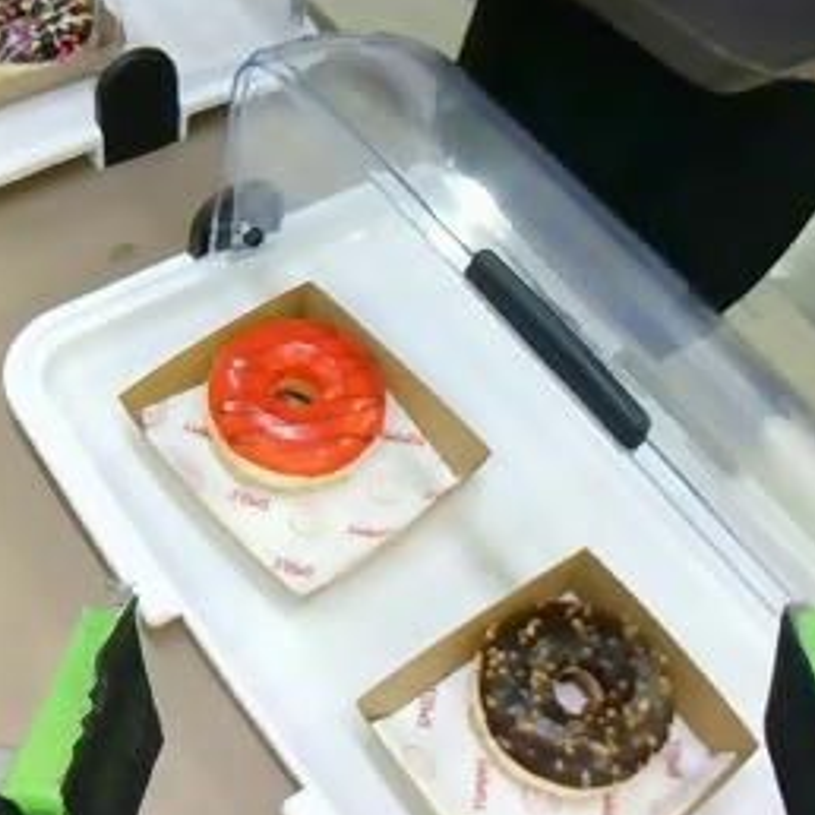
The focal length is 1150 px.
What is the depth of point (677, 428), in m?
0.395
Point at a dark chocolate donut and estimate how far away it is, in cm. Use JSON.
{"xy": [557, 655], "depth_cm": 50.6}
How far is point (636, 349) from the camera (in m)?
0.423
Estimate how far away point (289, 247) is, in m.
0.648
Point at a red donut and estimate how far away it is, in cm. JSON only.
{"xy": [298, 396], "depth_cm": 56.9}
